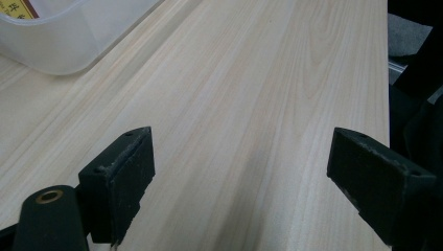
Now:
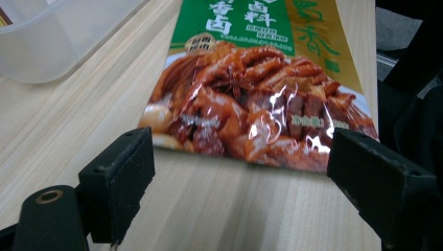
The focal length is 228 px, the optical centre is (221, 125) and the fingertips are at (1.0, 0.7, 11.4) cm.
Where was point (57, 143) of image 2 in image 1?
[78, 133]
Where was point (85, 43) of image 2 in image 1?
[105, 38]
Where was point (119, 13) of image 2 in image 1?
[137, 9]
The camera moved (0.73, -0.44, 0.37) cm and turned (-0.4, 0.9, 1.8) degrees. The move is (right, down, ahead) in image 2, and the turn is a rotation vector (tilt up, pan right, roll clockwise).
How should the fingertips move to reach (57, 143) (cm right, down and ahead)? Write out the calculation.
In image 1: (78, 133)
Lens distortion: small
With the camera's turn undone = (78, 133) rotated by (0.4, -0.9, -1.8) degrees = (73, 136)
Parallax in x = 73 - 57 = 16 px
Pixels from centre = 73 - 221 = -148 px
Depth = (focal length * move right - pixels from centre * move ahead) / parallax = (228 * 0.73 - (-148) * 0.37) / 16 = (166.44 - (-54.76)) / 16 = 221.2 / 16 = 13.8 cm
Right of the camera = (x - centre x) * depth / focal length = (57 - 221) * 13.8 / 228 = -9.9 cm
Down from the camera = (y - centre y) * depth / focal length = (143 - 125) * 13.8 / 228 = 1.1 cm
From the fingertips = (right, down, depth) - fingertips = (-9.9, 1.1, 13.8) - (1.0, 0.7, 11.4) = (-10.9, 0.4, 2.4) cm
Would closing now pinch that exact spot? no
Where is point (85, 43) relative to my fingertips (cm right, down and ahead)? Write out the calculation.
In image 1: (105, 38)
Lens distortion: small, but the shift is too small to rely on once the turn is undone
Depth ≈ 15.8 cm
Right of the camera ≈ -9.6 cm
Down from the camera ≈ -5.8 cm
From the fingertips = (right, down, depth) - fingertips = (-9.6, -5.8, 15.8) - (1.0, 0.7, 11.4) = (-10.6, -6.5, 4.4) cm
Would closing now pinch that exact spot? no
